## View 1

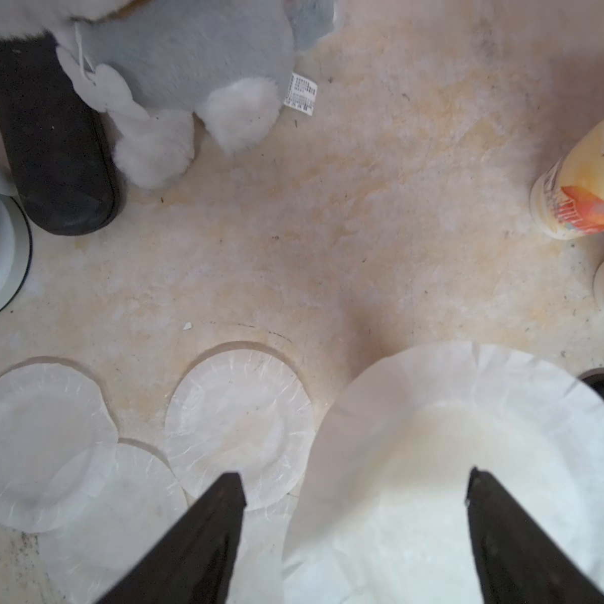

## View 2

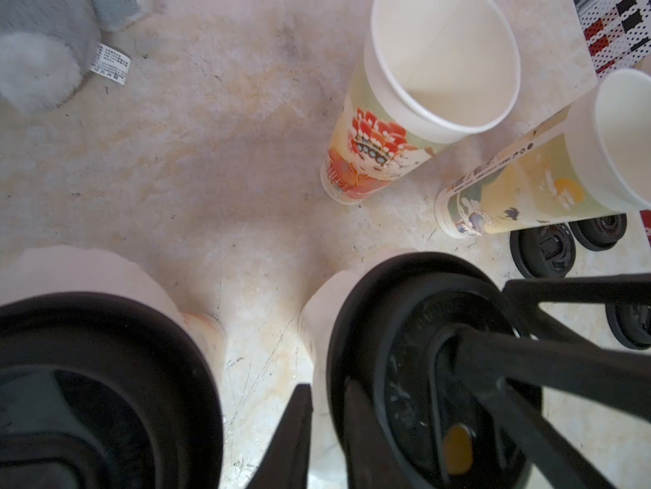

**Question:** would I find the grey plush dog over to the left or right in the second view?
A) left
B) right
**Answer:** A

